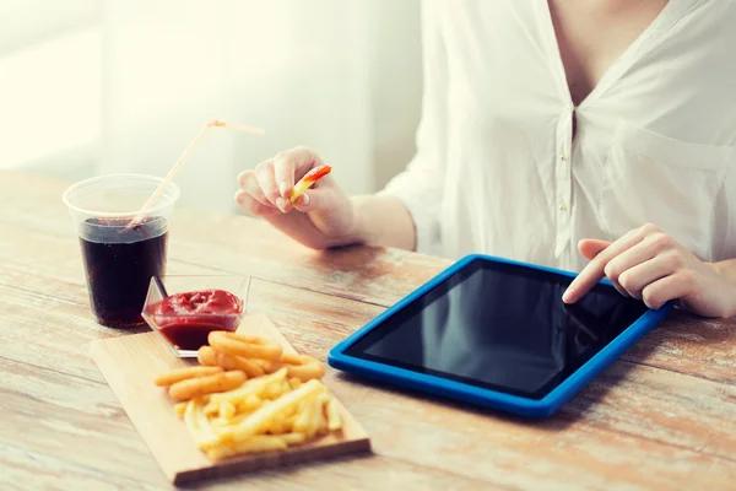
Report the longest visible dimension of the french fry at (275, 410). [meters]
0.08 m or so.
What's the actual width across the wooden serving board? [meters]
I'd put it at 0.14 m.
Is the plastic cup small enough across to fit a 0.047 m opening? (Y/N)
N.
